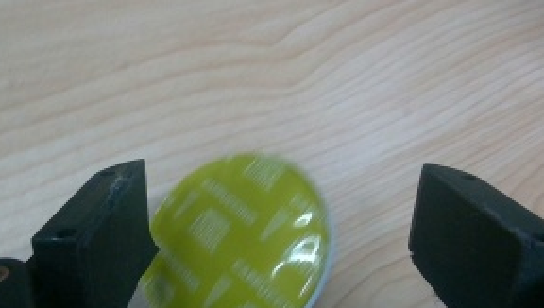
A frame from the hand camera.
Find the distance between the surface at (97, 65) and the camera. Answer in m. Round it. Answer in a sentence.

The camera is 0.17 m from the surface at (97, 65).

Could you estimate how far the surface at (361, 299) is from the camera, in m? Round it. Tell me briefly.

Estimated at 0.14 m.

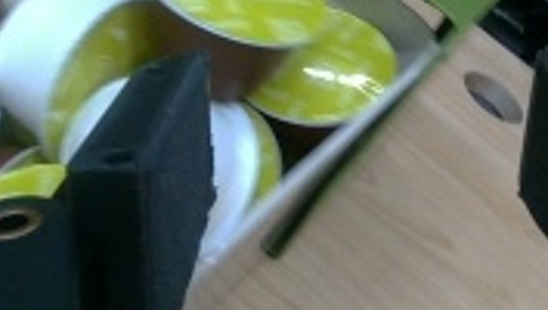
Find the distance between the surface at (453, 286) and the camera. Answer in m. Round it. Answer in a sentence.

The camera is 0.32 m from the surface at (453, 286).

Could you estimate how far the surface at (509, 94) is from the camera, in m? Round it. Tell me briefly.

Estimated at 0.48 m.

